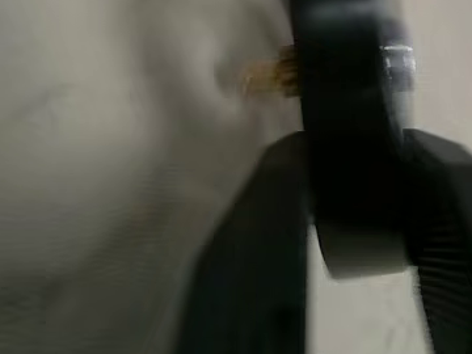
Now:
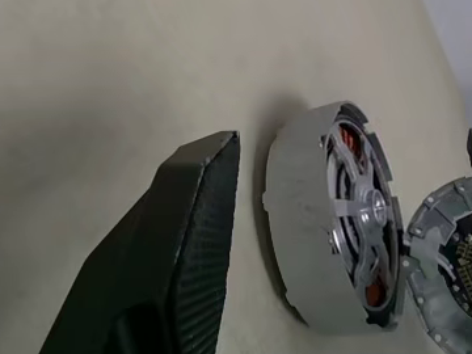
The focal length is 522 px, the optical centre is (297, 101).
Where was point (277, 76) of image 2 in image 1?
hidden
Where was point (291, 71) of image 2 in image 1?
hidden
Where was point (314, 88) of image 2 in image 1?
hidden
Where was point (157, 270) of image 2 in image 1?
on the gripper
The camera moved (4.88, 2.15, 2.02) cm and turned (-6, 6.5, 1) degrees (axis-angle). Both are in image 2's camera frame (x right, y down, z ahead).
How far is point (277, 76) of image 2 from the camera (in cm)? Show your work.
Same point in image 1: hidden, so can't triangulate
Depth by eye ~ 23.4 cm
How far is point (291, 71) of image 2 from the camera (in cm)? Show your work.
Same point in image 1: hidden, so can't triangulate
Depth by eye ~ 25.1 cm
